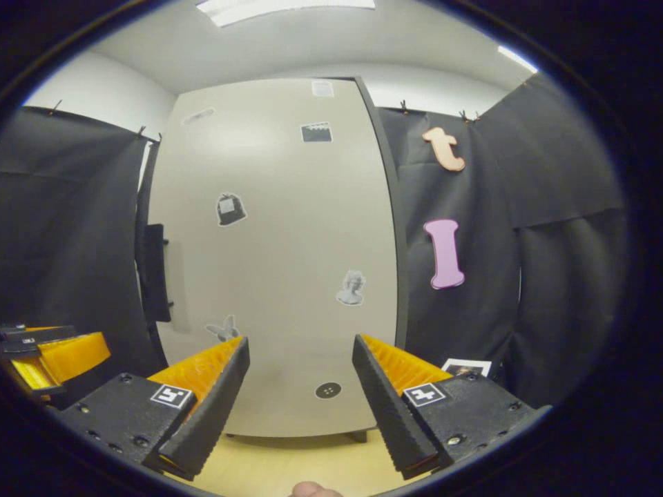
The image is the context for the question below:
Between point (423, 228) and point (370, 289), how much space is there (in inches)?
24.34

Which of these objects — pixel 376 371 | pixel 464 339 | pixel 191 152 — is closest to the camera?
pixel 376 371

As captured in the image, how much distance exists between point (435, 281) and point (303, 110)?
2.544 feet

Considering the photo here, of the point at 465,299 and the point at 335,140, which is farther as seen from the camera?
the point at 465,299

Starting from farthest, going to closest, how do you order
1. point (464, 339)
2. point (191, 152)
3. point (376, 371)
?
point (464, 339) → point (191, 152) → point (376, 371)

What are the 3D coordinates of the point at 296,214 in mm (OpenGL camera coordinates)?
(-46, 53, -294)

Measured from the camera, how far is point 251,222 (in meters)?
0.287

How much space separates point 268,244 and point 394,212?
0.605ft

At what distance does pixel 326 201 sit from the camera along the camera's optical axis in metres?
0.299

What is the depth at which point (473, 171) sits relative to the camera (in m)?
0.814

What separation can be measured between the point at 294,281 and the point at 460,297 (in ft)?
2.549

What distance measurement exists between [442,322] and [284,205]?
81.0cm

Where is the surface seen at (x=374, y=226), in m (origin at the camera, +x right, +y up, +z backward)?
(0.061, 0.034, -0.305)

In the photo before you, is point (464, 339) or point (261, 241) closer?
point (261, 241)

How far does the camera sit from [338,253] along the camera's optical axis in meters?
0.298

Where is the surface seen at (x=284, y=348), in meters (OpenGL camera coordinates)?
(-0.062, -0.163, -0.284)

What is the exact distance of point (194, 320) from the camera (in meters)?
0.271

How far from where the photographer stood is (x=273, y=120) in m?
0.301

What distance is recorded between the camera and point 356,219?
303 mm

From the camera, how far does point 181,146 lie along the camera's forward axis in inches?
11.13

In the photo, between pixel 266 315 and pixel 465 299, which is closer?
pixel 266 315

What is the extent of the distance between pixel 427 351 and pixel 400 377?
858mm

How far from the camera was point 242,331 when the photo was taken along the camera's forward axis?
27.8cm
